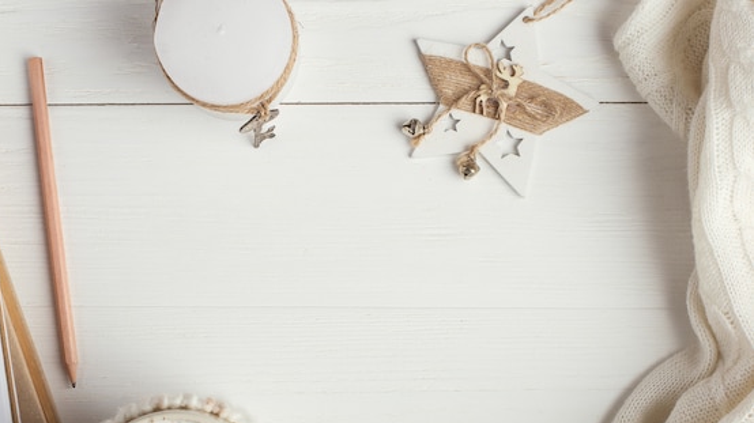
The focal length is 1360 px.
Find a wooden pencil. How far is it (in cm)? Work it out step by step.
Location: (53, 218)
Opposite edges: (34, 57), (72, 384)
Span in the image = sqrt((72 - 34)**2 + (384 - 57)**2) = 329 px
Real span ~ 17.3 cm
Depth = focal length * real span / span in the image = 1360 * 17.3 / 329 = 71.5 cm
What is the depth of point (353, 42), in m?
0.71
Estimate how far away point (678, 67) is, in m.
0.70
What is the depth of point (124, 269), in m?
0.72
